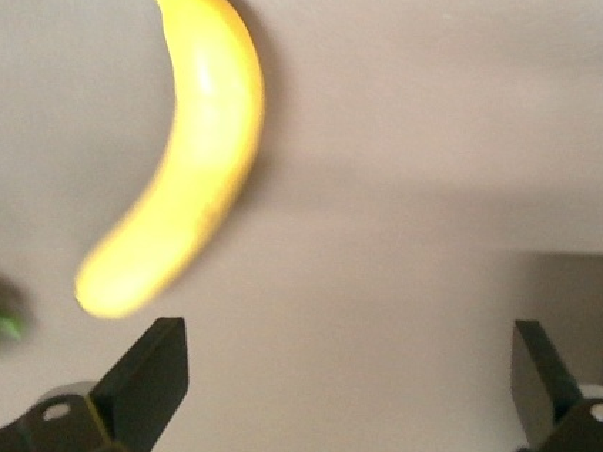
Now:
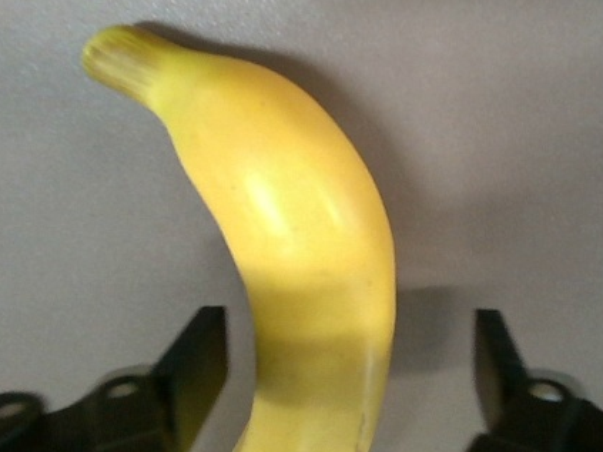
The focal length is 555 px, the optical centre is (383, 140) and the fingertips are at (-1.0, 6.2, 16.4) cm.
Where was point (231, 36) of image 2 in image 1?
out of view
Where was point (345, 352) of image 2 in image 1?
[220, 155]
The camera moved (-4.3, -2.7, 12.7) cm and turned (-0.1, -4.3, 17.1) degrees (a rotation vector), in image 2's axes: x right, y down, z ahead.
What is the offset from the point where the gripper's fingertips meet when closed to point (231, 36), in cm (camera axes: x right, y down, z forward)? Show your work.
Same point in image 1: out of view, so can't triangulate
Depth by eye ≈ 14.9 cm
Right of the camera = (x − centre x) × depth / focal length = (231 − 383) × 14.9 / 555 = -4.1 cm
Down from the camera = (y − centre y) × depth / focal length = (36 − 140) × 14.9 / 555 = -2.8 cm
Offset = (right, down, depth) − fingertips = (-4.1, -2.8, 14.9) − (-1.0, 6.2, 16.4) = (-3.1, -9.0, -1.5) cm
Would closing now pinch that exact spot? no
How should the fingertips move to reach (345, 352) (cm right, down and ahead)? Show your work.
Same point in image 1: (220, 155)
Lens distortion: small
Corrected for the turn = (220, 155) rotated by (0.1, 4.3, -17.1) degrees = (275, 194)
Shift in y = 194 − 352 = -158 px
Pixels from centre = 194 − 140 = 54 px
Depth = (focal length × move down − pixels from centre × move ahead) / shift = (555 × (-2.7) − 54 × 12.7) / (-158) = (-1498.5 − 685.8) / (-158) = -2184.3 / (-158) = 13.8 cm
Right of the camera = (x − centre x) × depth / focal length = (345 − 383) × 13.8 / 555 = -0.9 cm
Down from the camera = (y − centre y) × depth / focal length = (352 − 140) × 13.8 / 555 = 5.3 cm
Offset = (right, down, depth) − fingertips = (-0.9, 5.3, 13.8) − (-1.0, 6.2, 16.4) = (0.1, -0.9, -2.6) cm
Would closing now pinch that exact spot? maybe
